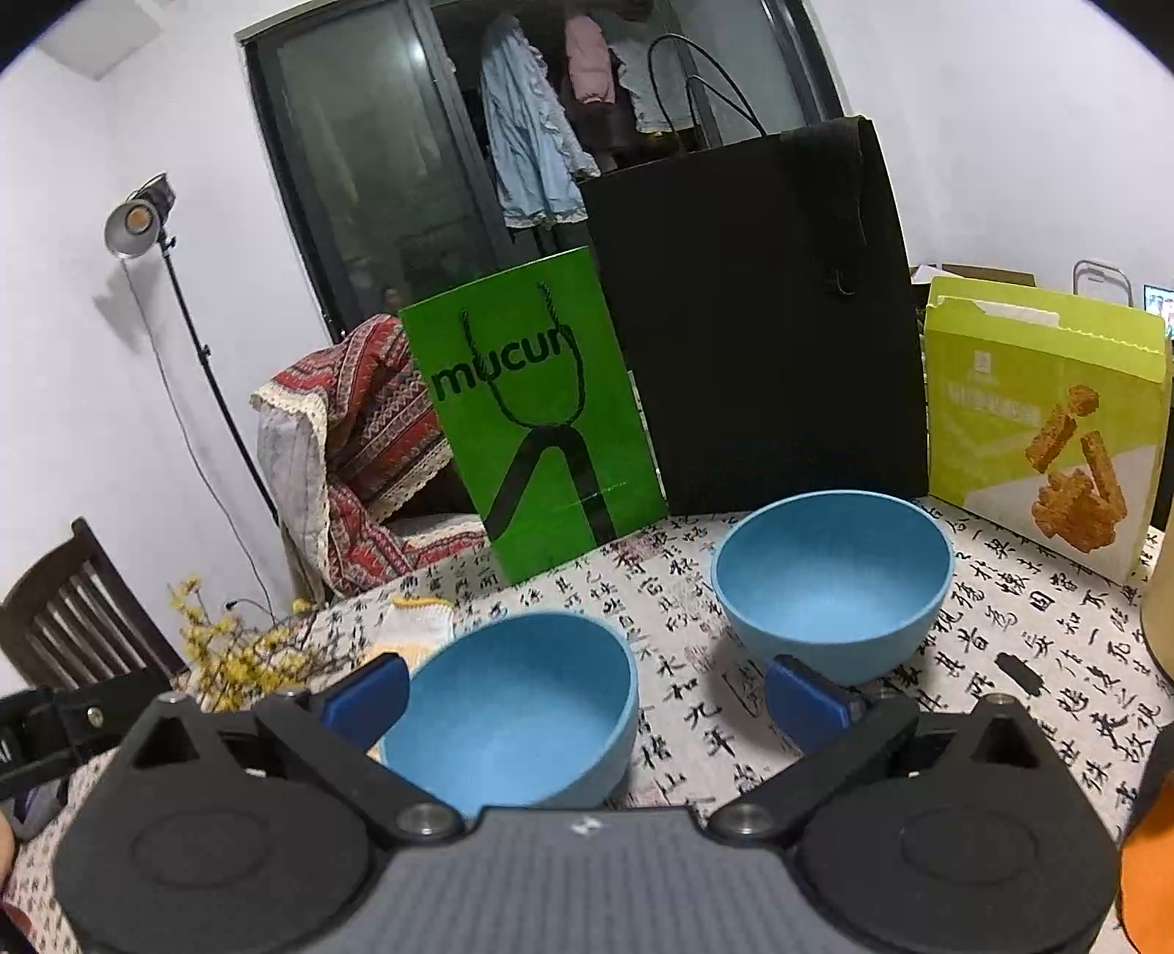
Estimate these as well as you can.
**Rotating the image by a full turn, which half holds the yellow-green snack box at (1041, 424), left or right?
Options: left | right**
right

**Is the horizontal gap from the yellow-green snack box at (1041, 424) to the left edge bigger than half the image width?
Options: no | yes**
yes

